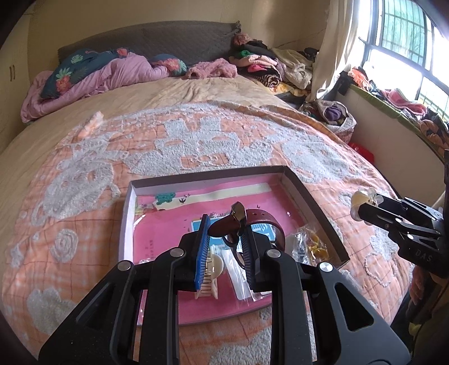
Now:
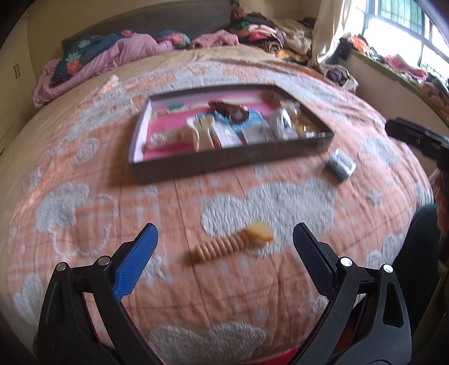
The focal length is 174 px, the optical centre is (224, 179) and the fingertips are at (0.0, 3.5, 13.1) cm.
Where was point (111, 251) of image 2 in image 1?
out of view
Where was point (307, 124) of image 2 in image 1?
[323, 241]
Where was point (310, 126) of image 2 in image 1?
[326, 244]
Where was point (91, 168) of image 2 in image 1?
[75, 278]
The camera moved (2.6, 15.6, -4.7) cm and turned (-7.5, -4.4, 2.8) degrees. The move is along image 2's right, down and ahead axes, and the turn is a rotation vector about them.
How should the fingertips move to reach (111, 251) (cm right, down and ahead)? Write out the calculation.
In image 1: out of view, so can't triangulate
Depth ≈ 15.2 cm
Right of the camera ≈ -12.7 cm
Down from the camera ≈ 8.1 cm
Offset = (right, down, depth) − fingertips = (-12.7, 8.1, 15.2) − (0.0, 3.5, 13.1) = (-12.7, 4.6, 2.1) cm
Between the fingers? no
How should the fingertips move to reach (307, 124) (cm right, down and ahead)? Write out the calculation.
In image 1: (323, 241)
Lens distortion: too large to triangulate
Depth ≈ 28.3 cm
Right of the camera ≈ 15.4 cm
Down from the camera ≈ -10.1 cm
Offset = (right, down, depth) − fingertips = (15.4, -10.1, 28.3) − (0.0, 3.5, 13.1) = (15.4, -13.6, 15.2) cm
Between the fingers? no
